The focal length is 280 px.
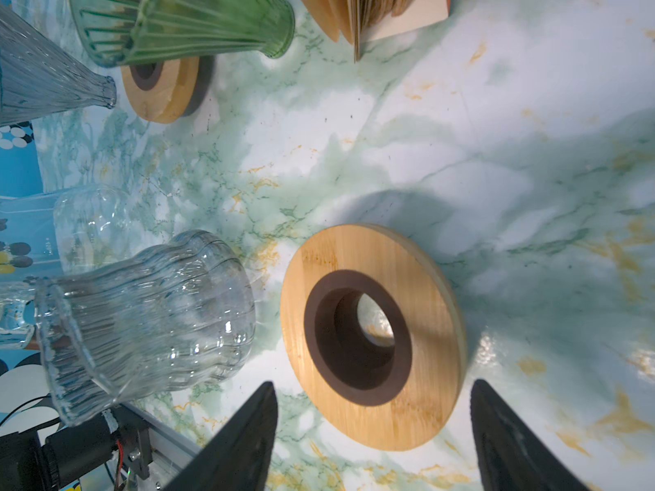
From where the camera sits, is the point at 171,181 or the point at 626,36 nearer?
the point at 626,36

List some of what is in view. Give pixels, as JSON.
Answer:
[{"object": "wooden ring", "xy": [425, 276]}]

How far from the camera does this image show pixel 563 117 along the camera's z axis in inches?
3.39

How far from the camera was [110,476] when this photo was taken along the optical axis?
50.6 centimetres

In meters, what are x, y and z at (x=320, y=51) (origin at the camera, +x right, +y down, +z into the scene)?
(-0.003, -0.102, 0.154)

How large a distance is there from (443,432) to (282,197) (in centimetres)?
15.7

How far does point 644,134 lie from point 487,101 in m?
0.052

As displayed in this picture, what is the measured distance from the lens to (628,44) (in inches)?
2.86

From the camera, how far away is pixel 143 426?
39.7 cm

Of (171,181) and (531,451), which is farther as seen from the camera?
(171,181)

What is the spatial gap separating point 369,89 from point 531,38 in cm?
7.1

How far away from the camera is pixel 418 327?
0.349ft

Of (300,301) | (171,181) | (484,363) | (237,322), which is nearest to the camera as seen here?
(484,363)

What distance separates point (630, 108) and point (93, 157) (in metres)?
0.519

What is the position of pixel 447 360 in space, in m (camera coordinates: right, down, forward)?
(0.047, 0.041, 0.100)

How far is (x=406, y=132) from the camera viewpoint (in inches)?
4.97

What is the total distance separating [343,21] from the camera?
0.372 feet

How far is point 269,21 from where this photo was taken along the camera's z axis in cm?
15.0
